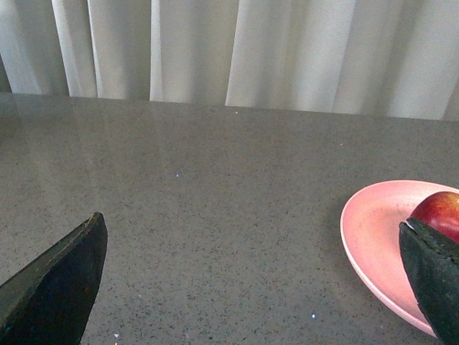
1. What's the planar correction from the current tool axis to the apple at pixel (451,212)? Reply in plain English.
To line the gripper up with the apple at pixel (451,212) in its own frame, it should move 22.4 centimetres to the right and 16.2 centimetres down.
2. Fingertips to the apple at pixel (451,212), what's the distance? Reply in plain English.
The apple at pixel (451,212) sits 34.3 centimetres from the gripper's fingertips.
